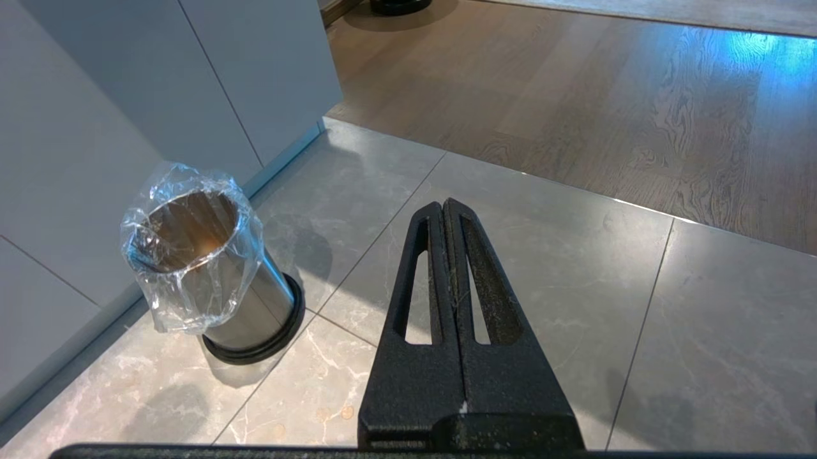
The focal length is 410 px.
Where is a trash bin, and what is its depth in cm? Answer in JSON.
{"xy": [222, 297], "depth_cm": 64.6}
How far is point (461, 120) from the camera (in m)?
1.219
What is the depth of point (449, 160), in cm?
111.4
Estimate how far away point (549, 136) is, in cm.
112.9
